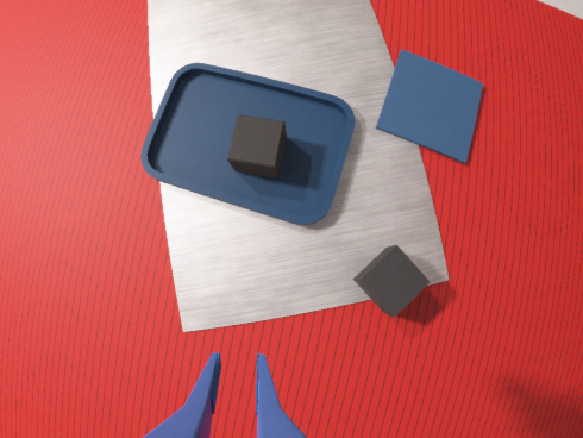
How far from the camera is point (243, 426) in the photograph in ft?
1.133

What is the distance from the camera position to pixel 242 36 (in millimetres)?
395

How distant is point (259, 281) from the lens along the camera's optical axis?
36.1 centimetres

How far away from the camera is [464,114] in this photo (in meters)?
0.371

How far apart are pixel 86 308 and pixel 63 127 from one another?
21.3cm

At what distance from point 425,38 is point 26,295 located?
55.1cm

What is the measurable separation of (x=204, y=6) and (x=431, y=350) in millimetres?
457

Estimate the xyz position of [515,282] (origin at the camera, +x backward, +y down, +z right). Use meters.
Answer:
(-0.355, 0.068, 0.237)

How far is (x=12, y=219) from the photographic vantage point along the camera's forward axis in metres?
0.379

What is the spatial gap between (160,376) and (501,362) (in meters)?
0.354

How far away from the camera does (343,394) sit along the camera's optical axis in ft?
1.139

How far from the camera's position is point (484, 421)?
337mm

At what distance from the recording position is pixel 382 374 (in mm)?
349

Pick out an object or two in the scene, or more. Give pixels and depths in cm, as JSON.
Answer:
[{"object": "tile", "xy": [431, 106], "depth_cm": 37.3}, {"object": "cube", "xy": [257, 145], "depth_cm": 32.9}, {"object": "block", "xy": [392, 280], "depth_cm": 31.4}, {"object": "tray", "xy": [206, 132], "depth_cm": 37.8}]

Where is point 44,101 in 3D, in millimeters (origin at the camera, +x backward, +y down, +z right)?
(-397, -146, -310)
